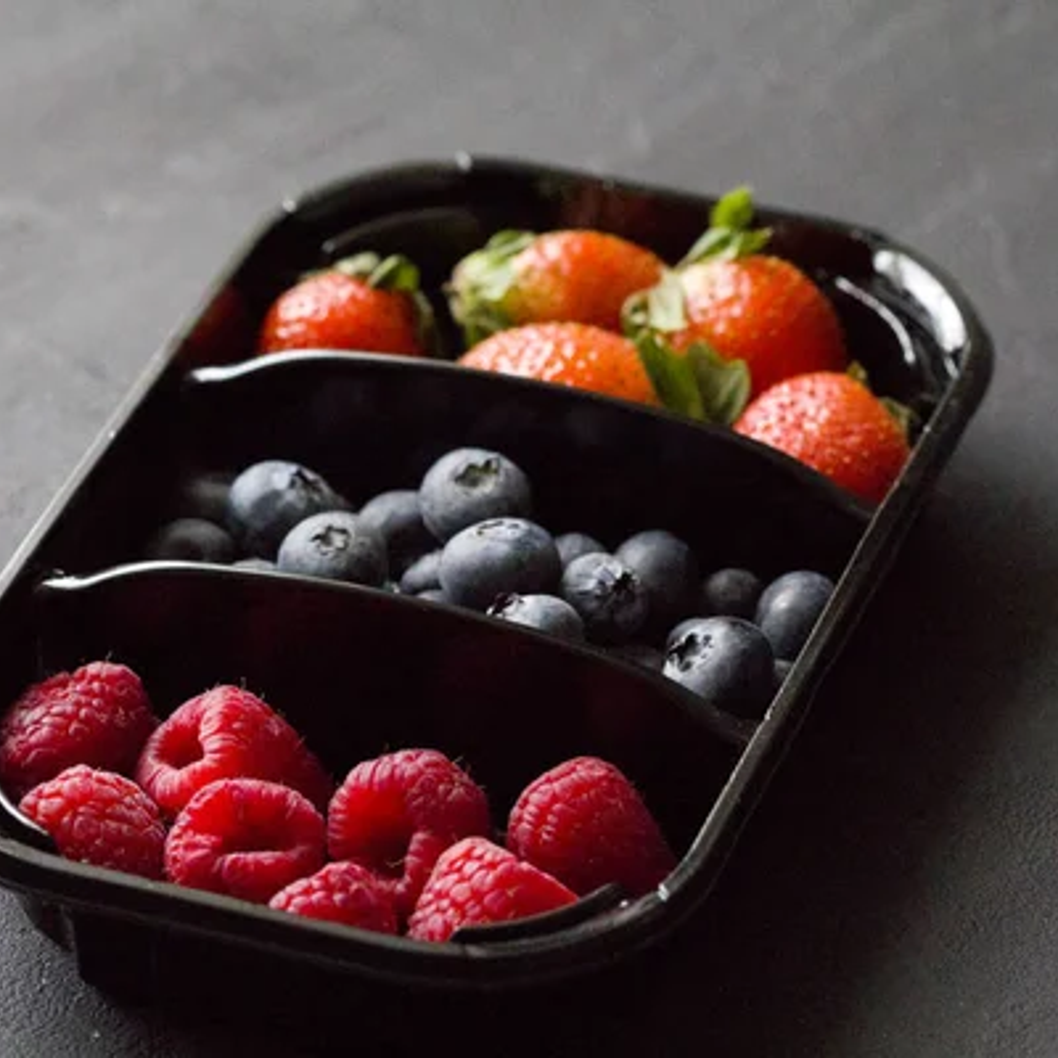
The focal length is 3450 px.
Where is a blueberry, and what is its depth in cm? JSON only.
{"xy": [498, 562], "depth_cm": 45.8}
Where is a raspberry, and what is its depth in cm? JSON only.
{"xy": [226, 749], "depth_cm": 43.1}
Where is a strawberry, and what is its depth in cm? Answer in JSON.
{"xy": [741, 302], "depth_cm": 51.6}
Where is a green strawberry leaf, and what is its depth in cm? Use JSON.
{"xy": [485, 284], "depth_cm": 52.8}
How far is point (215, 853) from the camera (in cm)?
41.5
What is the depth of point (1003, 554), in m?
0.51
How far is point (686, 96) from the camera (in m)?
0.63
